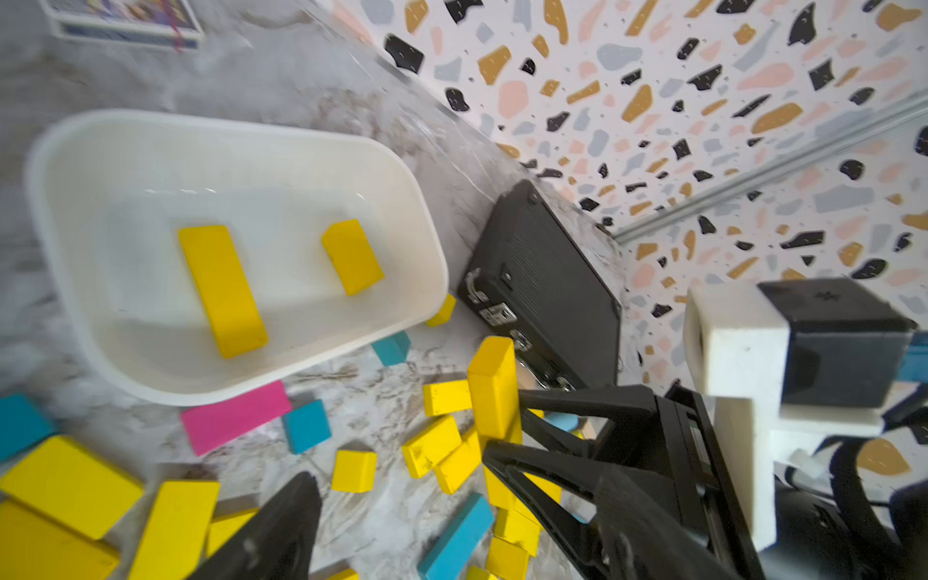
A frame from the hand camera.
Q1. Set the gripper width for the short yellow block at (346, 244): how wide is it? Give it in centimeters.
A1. 3.5 centimeters wide.

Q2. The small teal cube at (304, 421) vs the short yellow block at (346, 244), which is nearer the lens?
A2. The small teal cube, by the look of it.

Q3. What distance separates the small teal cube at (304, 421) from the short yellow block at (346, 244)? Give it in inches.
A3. Looks like 5.5 inches.

